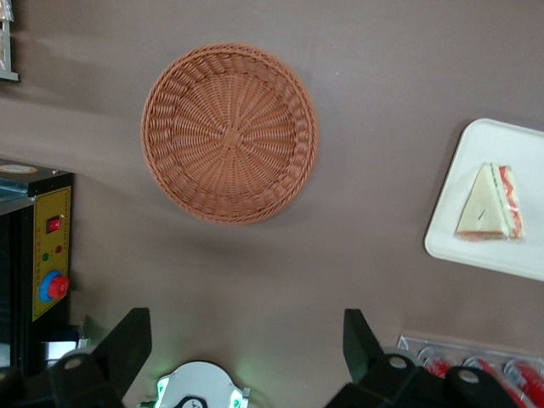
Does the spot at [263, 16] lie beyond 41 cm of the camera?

Yep.

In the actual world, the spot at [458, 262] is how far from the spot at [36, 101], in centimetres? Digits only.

84.5

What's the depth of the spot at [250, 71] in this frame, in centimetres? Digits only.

54.8

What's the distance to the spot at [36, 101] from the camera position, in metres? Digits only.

0.586

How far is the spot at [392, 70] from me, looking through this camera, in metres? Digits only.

0.560

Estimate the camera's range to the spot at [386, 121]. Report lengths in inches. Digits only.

22.9

